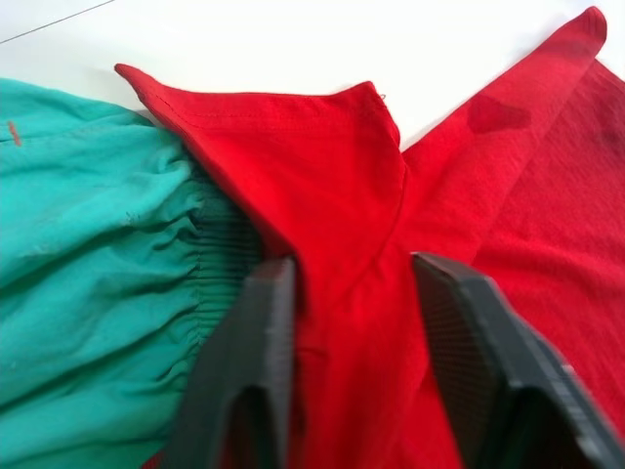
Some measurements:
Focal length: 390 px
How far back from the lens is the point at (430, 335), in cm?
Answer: 8.7
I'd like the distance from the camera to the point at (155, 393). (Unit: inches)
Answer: 3.9
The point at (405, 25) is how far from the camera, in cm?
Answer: 22.5
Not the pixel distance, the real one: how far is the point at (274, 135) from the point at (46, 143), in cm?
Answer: 7.3
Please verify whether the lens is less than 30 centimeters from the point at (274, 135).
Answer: yes
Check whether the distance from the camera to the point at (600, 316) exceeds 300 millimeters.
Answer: no
